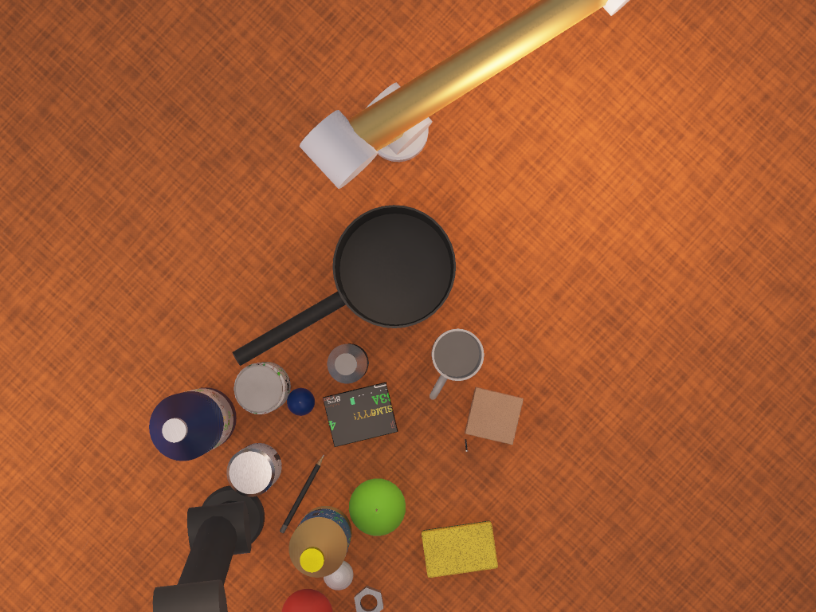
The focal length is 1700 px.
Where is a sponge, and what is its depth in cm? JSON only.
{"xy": [459, 549], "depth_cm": 240.6}
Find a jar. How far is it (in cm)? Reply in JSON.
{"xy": [262, 387], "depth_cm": 231.6}
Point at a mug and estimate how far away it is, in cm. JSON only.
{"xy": [456, 357], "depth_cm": 243.2}
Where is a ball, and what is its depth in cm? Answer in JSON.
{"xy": [340, 577], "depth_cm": 239.0}
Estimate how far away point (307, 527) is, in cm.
223.3
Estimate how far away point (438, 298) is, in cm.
243.3
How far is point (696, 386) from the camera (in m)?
2.432
